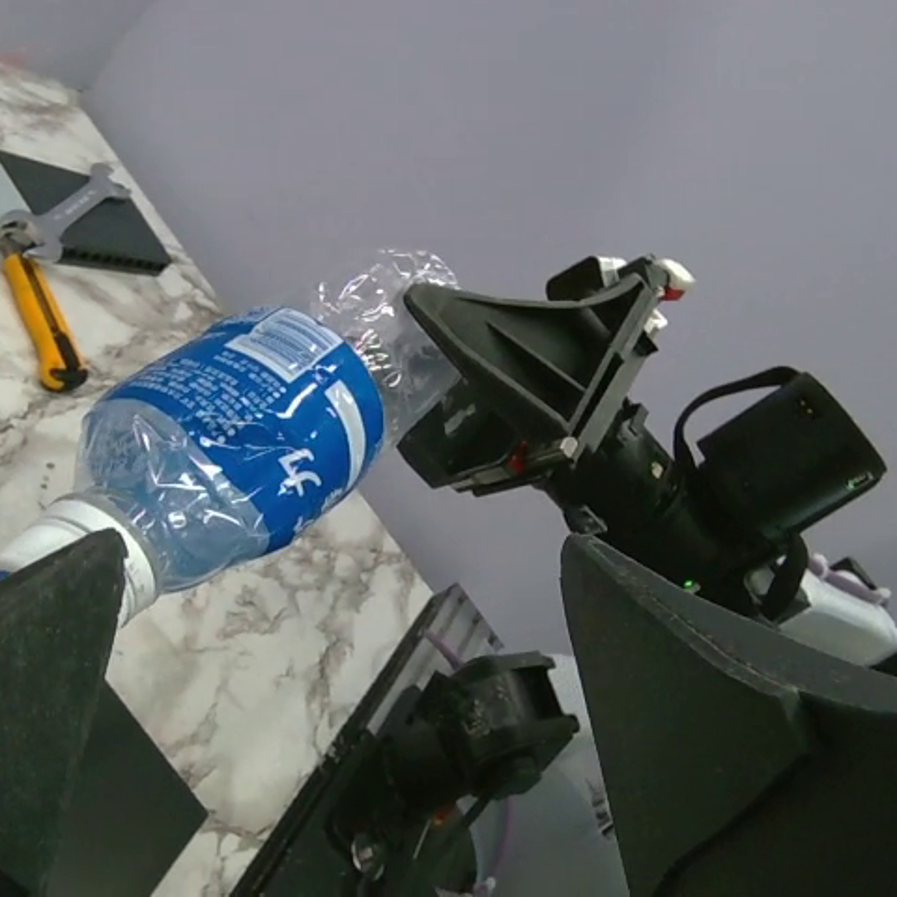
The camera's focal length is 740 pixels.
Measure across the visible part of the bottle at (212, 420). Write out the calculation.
Real span ≈ 6.1 cm
Edge pixels: (171, 354), (288, 543)
Span in pixels = √((288 − 171)² + (543 − 354)²) = 222 px
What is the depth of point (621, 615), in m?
0.113
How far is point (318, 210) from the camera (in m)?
0.814
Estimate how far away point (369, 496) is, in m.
0.863
